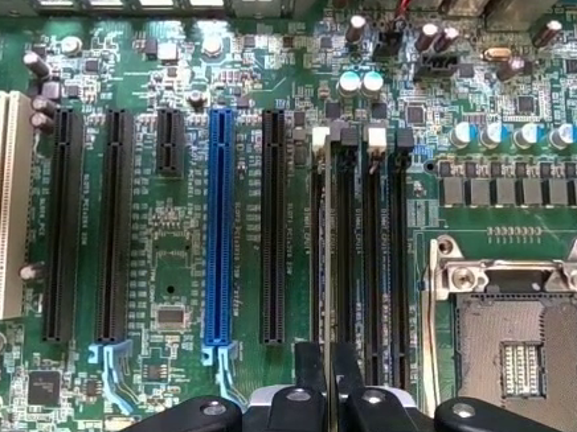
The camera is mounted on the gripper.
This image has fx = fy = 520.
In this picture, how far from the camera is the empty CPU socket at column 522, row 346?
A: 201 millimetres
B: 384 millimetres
A
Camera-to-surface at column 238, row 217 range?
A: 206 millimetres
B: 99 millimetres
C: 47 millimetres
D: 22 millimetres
A
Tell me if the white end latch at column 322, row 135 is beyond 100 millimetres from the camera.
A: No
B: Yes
B
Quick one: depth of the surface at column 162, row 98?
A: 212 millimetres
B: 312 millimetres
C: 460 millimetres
A
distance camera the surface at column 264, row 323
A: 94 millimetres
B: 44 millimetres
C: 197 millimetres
C
